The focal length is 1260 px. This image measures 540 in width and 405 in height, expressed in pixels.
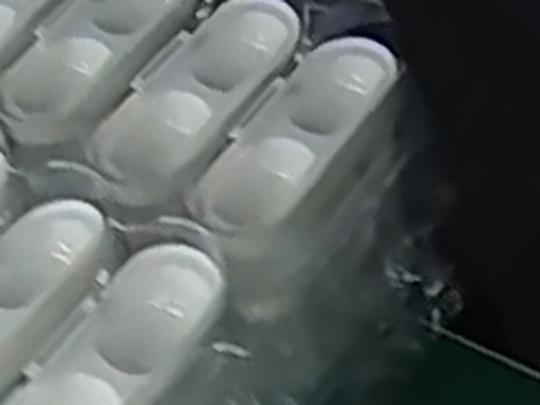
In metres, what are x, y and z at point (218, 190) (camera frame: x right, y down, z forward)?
(-0.012, -0.003, 0.290)

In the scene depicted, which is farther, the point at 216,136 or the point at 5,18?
the point at 5,18

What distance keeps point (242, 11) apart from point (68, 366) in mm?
108

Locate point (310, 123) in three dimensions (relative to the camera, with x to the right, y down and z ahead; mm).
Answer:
(10, -19, 300)

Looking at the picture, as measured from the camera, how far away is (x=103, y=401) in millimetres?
260

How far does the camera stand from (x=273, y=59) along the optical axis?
313 millimetres

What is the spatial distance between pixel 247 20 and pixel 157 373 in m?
0.101

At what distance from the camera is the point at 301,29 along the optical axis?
31.1 cm

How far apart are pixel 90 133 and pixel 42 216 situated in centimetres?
2.4

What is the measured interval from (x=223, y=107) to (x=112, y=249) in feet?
0.155

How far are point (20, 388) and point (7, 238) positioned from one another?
0.153 feet

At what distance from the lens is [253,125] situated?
0.975 ft

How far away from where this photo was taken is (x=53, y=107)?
0.312m

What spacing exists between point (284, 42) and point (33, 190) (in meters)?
0.072

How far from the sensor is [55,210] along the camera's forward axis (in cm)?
29.5

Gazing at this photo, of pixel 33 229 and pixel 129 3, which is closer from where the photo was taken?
pixel 33 229

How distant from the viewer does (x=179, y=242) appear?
278 mm

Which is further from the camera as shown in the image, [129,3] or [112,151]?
[129,3]

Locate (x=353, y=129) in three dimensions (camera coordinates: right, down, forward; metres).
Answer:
(0.020, -0.017, 0.293)

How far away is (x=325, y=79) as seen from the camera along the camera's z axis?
1.012ft

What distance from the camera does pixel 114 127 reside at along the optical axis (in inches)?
12.05
